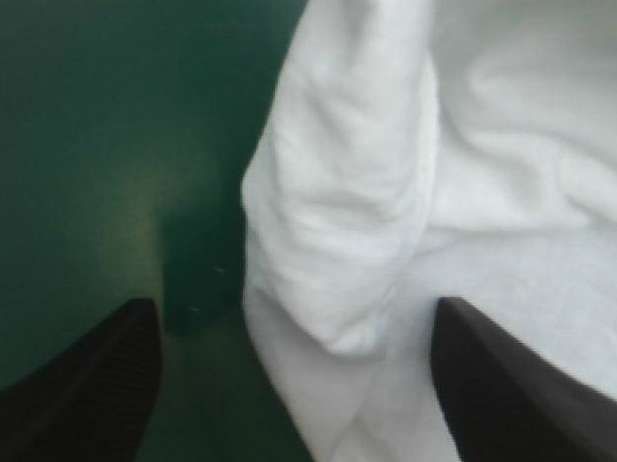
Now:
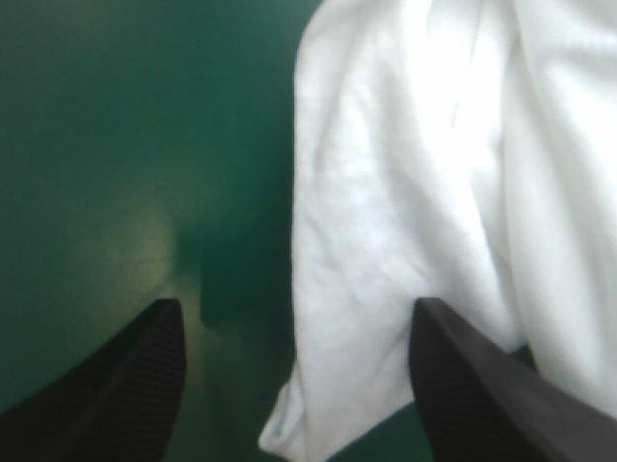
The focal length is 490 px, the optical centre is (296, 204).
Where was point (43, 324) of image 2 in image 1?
out of view
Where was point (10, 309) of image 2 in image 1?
out of view
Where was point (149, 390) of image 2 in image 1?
on the gripper
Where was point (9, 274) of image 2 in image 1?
out of view
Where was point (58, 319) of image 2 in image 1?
out of view
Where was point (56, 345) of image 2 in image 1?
out of view
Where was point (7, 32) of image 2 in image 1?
out of view
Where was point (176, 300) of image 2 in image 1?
on the gripper
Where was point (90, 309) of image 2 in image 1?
out of view
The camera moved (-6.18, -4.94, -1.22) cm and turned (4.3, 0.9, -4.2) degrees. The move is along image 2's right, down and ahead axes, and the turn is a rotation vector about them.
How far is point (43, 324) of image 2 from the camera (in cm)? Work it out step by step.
Match in image 1: out of view, so can't triangulate
Depth by eye ≈ 14.2 cm
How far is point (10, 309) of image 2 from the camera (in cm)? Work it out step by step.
Match in image 1: out of view, so can't triangulate
Depth by eye ≈ 14.2 cm
